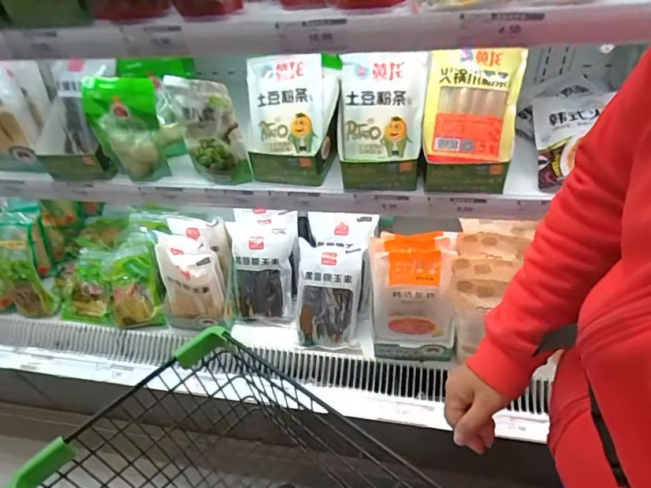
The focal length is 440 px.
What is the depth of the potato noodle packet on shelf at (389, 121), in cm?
76.6
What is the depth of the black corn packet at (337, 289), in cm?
100.9
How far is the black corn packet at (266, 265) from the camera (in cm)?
103.8
